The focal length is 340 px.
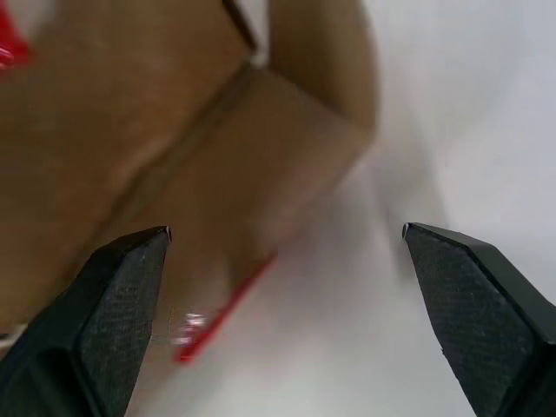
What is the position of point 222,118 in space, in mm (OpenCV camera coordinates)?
(-20, -35, 135)

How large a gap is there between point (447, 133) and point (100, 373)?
0.403ft

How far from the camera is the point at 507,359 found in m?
0.061

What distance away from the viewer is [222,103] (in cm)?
13.8

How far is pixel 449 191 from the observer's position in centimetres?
11.6

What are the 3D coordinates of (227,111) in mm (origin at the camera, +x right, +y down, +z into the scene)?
(-18, -38, 136)

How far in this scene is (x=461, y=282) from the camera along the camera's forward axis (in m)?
0.074

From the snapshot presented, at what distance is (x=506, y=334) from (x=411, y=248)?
0.040 m

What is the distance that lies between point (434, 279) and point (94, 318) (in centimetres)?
7.7

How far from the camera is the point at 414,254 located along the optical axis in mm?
98

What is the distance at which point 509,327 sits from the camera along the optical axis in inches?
2.38

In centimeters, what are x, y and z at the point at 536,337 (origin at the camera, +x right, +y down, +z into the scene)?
(4.4, 2.1, 5.6)

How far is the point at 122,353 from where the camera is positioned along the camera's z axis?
0.224ft

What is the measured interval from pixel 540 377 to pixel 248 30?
0.140m

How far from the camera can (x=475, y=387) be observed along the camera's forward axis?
0.069 meters

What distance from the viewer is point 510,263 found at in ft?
0.229

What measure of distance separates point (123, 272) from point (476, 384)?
2.97 inches

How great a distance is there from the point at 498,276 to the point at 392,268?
0.165 ft
